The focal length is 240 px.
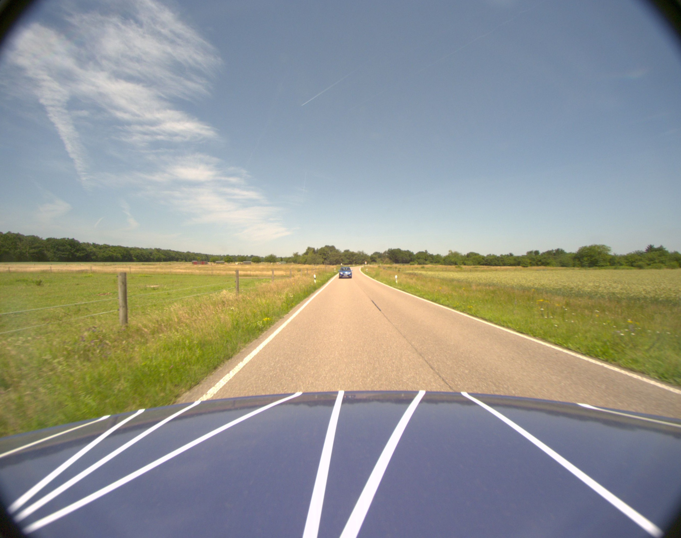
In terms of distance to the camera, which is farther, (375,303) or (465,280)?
(465,280)

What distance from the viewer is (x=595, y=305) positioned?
9508 mm

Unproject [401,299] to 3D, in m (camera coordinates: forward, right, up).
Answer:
(13.14, 3.27, -1.50)

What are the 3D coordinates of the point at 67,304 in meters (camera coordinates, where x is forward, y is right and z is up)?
(9.83, -11.29, -1.36)

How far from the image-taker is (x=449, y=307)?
32.1 ft

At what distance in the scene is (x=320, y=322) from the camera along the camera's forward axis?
740cm

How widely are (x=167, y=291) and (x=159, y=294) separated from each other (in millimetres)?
1306

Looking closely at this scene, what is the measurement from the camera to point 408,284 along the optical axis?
62.1 ft

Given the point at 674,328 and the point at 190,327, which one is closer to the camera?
the point at 190,327

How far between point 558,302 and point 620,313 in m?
2.27

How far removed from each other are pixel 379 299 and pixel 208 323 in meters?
8.33

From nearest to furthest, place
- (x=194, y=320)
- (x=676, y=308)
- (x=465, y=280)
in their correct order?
(x=194, y=320), (x=676, y=308), (x=465, y=280)

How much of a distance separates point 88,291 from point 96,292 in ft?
3.19

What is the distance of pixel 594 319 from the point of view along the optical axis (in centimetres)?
775

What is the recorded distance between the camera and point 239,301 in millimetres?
9112

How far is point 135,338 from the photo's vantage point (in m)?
4.80

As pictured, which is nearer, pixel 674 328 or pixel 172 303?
pixel 674 328

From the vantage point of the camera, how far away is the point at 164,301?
10869mm

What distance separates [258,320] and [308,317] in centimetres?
167

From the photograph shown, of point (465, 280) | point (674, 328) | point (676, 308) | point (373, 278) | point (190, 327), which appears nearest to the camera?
point (190, 327)

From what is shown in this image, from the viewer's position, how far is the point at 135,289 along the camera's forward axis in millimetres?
15655

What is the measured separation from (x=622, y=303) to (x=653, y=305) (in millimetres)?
1177

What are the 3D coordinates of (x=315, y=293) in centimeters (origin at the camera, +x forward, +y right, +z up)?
(1554, -173, -141)
